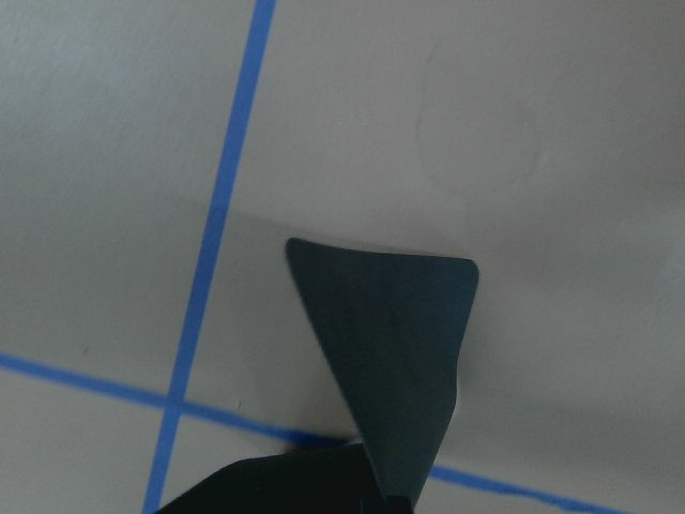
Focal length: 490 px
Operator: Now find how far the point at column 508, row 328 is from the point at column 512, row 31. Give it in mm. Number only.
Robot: 166
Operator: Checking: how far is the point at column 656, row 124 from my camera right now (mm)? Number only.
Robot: 273
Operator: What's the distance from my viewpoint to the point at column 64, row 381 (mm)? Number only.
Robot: 297
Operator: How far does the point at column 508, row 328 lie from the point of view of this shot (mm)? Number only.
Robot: 296
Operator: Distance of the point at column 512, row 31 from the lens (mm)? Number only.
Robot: 261
